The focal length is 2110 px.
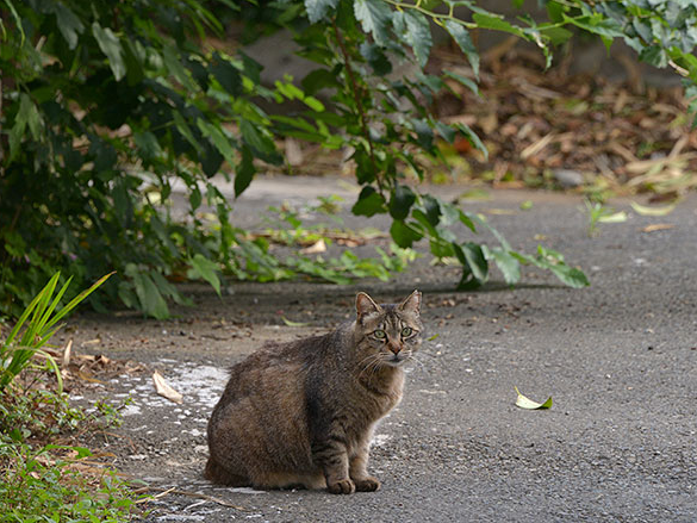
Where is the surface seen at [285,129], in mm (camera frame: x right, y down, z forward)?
(-370, -775, 12335)

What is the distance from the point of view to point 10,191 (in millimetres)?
11381

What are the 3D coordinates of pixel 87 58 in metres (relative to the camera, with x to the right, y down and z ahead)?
(-1.40, -1.08, 11.25)

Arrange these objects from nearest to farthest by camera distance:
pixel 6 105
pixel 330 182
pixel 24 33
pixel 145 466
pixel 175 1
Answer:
pixel 145 466 < pixel 24 33 < pixel 175 1 < pixel 6 105 < pixel 330 182

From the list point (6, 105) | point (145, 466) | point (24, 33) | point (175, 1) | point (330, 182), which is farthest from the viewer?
point (330, 182)

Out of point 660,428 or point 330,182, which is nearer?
point 660,428

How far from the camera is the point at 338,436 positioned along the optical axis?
23.3 ft

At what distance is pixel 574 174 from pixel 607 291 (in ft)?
30.9

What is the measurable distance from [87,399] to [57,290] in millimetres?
2806

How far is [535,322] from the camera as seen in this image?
1118 centimetres

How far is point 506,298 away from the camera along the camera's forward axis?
40.2 ft

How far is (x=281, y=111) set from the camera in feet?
84.2

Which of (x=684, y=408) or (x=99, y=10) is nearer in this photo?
(x=684, y=408)

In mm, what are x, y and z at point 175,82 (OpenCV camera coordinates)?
(-1974, -2042, 24038)

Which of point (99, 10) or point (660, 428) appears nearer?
point (660, 428)

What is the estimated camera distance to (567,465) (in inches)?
288

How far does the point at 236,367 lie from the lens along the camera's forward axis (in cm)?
758

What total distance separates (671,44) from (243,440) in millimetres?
3765

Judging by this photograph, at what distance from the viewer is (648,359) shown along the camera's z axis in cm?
971

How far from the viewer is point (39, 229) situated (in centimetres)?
1137

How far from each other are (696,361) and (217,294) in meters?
3.84

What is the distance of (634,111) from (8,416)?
58.1 feet

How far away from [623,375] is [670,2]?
1.76 metres
